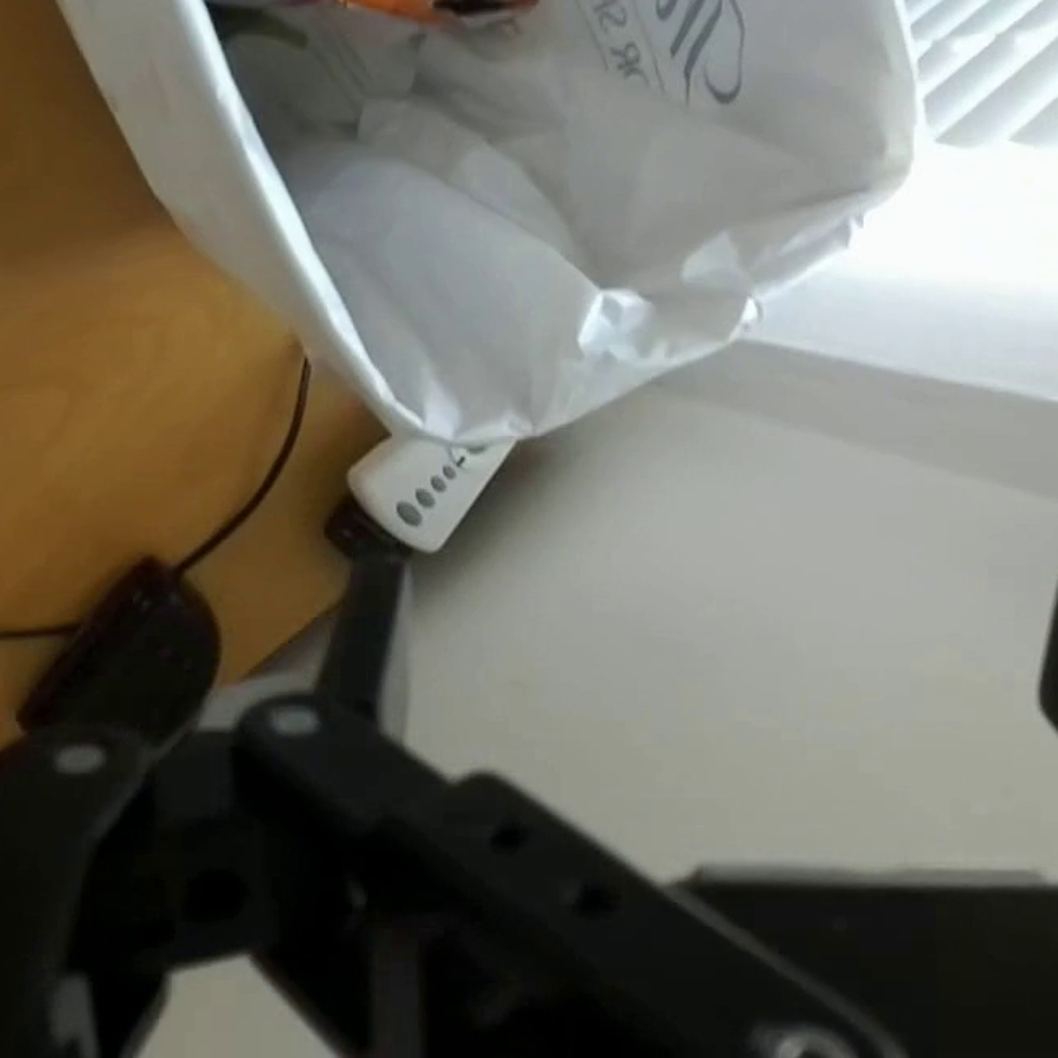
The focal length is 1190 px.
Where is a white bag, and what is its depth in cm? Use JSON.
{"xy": [520, 201], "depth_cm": 42.9}
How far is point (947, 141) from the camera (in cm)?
60.8
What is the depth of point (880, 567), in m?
0.53
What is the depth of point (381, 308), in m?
0.38
